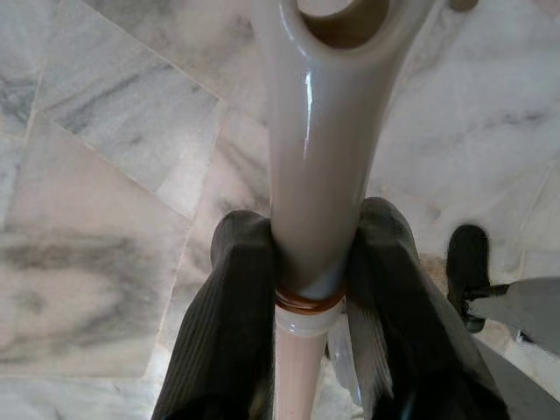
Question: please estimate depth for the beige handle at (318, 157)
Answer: It's 6.5 cm away.

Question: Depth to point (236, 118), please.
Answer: Approximately 61.0 cm.

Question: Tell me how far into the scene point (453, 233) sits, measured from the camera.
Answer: Depth: 63.3 cm.

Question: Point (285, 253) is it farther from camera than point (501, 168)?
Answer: no

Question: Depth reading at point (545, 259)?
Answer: I'd say 64.3 cm.

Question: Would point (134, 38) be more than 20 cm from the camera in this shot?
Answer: yes

